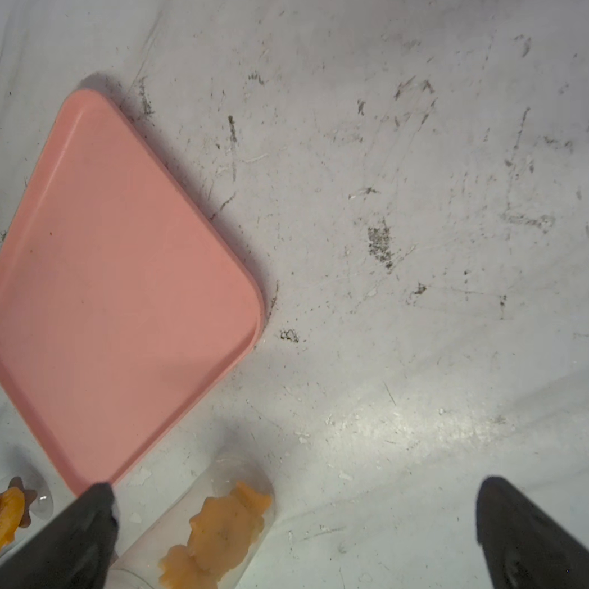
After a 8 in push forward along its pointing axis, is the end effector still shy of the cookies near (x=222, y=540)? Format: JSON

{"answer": false}

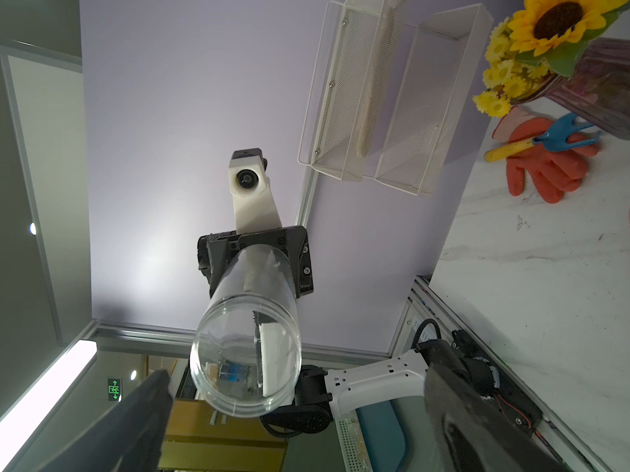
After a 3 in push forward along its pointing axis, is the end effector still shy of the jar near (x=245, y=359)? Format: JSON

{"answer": false}

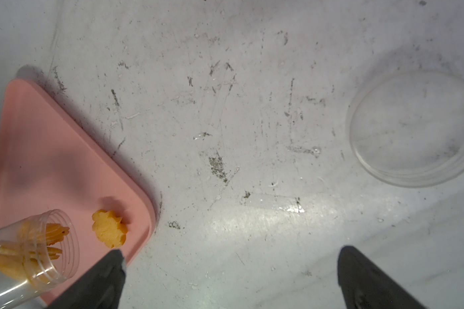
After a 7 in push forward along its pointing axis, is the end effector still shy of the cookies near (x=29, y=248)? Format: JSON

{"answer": false}

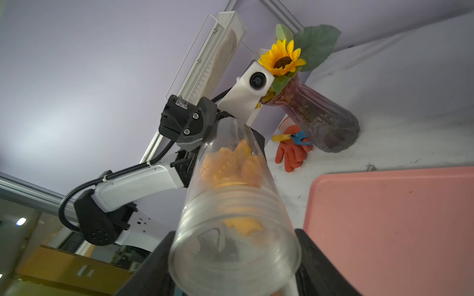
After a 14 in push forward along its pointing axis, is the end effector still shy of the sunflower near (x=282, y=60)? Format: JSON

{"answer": false}

